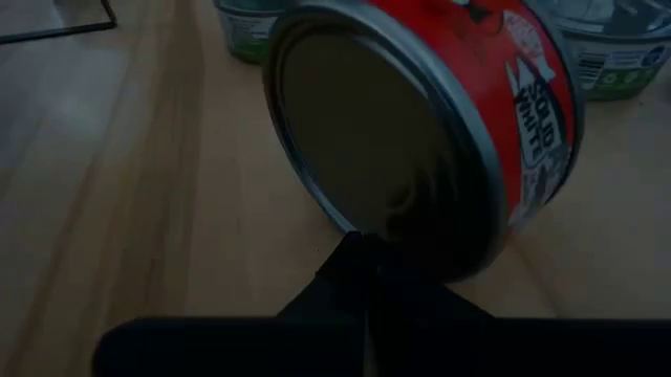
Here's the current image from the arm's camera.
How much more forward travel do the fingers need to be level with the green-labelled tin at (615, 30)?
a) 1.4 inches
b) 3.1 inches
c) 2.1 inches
b
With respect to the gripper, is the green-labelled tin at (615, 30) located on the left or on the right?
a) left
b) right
b
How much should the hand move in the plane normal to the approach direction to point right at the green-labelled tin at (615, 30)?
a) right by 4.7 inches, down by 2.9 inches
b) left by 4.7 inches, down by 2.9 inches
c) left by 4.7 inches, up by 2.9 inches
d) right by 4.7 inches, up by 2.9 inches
d
